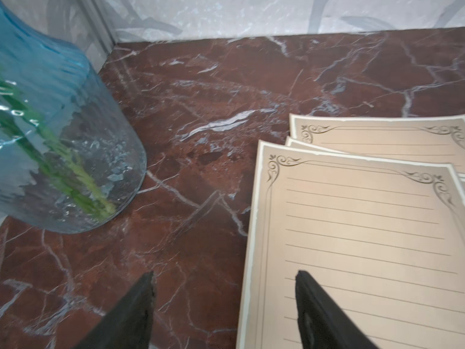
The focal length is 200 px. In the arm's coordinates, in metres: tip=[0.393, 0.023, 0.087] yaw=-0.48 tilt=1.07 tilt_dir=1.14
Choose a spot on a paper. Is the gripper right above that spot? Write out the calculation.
Paper: at (443, 139)
Where the gripper would land: (233, 295)
Offset right in the picture ≈ 0.222 m
Offset up in the picture ≈ 0.128 m
Picture right, in the arm's axes = (cos(yaw), sin(yaw)) = (cos(-0.48), sin(-0.48)) = (0.887, -0.462)
Picture up, in the arm's axes = (-sin(yaw), cos(yaw)) = (0.462, 0.887)
Move = offset right * picture right + offset up * picture up = 0.222 * (0.887, -0.462) + 0.128 * (0.462, 0.887) = (0.256, 0.011) m
Goal = tip + move = (0.393, 0.023) + (0.256, 0.011) = (0.649, 0.034) m
Length of the move = sqrt(0.256^2 + 0.011^2) = 0.256 m
Lined up (within 0.02 m)? 0.256 >= 0.02, so no
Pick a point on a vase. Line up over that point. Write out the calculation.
Vase: at (39, 149)
Where the gripper would land: (233, 295)
Offset right in the picture ≈ -0.112 m
Offset up in the picture ≈ 0.067 m
Picture right, in the arm's axes = (cos(yaw), sin(yaw)) = (cos(-0.48), sin(-0.48)) = (0.887, -0.462)
Picture up, in the arm's axes = (-sin(yaw), cos(yaw)) = (0.462, 0.887)
Move = offset right * picture right + offset up * picture up = -0.112 * (0.887, -0.462) + 0.067 * (0.462, 0.887) = (-0.068, 0.111) m
Goal = tip + move = (0.393, 0.023) + (-0.068, 0.111) = (0.325, 0.134) m
Length of the move = sqrt((-0.068)^2 + 0.111^2) = 0.130 m
Lined up to begin with (within 0.02 m)? 0.130 >= 0.02, so no
